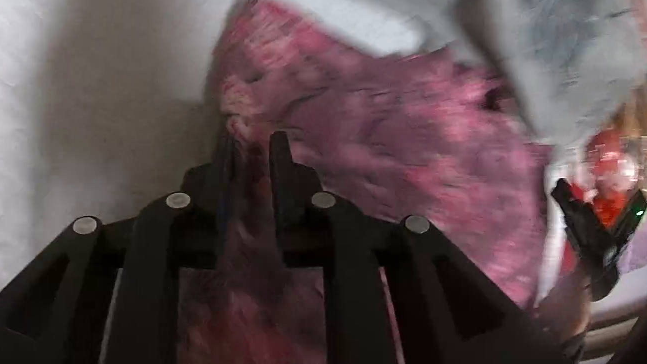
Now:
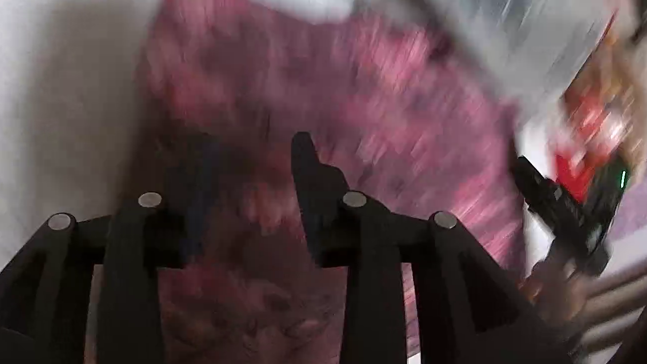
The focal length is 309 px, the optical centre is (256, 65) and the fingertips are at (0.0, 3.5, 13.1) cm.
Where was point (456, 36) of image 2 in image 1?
[513, 85]
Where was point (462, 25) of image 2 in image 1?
[520, 75]
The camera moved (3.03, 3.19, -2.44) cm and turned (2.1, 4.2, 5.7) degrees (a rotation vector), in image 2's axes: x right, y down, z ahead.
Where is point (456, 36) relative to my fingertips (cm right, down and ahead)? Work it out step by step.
Same point in image 1: (513, 85)
Lens distortion: too large to triangulate
Depth by eye: about 26.0 cm
Right of the camera: about 19.9 cm
Down from the camera: about -2.9 cm
From the fingertips = (right, down, depth) - fingertips = (19.9, -2.9, 26.0) - (0.0, 3.5, 13.1) = (19.9, -6.4, 12.9) cm
Between the fingers? no
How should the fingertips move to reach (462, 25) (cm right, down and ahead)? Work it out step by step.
Same point in image 1: (520, 75)
Lens distortion: too large to triangulate
Depth by eye: about 25.0 cm
Right of the camera: about 20.0 cm
Down from the camera: about -3.8 cm
From the fingertips = (right, down, depth) - fingertips = (20.0, -3.8, 25.0) - (0.0, 3.5, 13.1) = (20.0, -7.3, 11.9) cm
Between the fingers? no
